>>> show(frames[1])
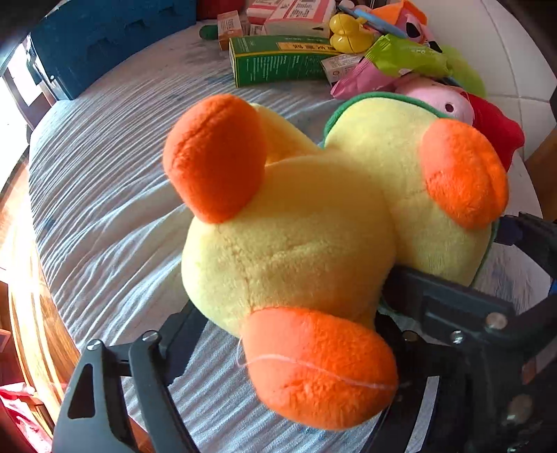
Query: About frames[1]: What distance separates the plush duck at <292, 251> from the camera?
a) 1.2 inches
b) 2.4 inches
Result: b
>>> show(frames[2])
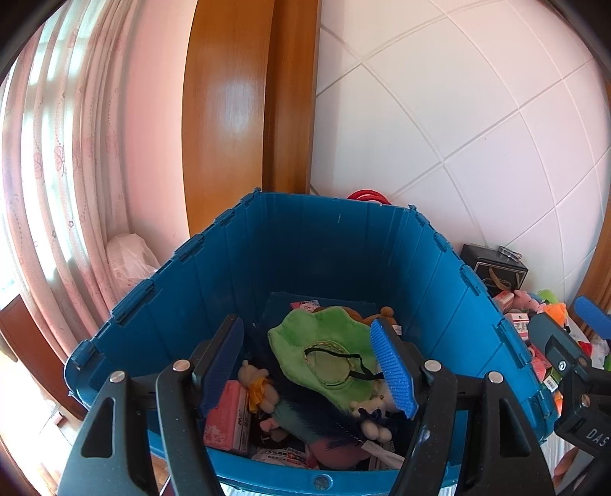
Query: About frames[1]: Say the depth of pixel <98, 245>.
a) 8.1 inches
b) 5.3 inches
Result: b
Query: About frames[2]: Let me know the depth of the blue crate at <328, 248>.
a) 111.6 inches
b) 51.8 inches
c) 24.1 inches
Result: c
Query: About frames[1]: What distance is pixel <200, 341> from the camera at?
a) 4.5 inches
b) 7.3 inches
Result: a
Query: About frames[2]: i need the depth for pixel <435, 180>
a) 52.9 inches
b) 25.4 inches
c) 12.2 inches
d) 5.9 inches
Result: b
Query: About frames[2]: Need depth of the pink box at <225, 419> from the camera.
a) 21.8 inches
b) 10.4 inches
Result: b
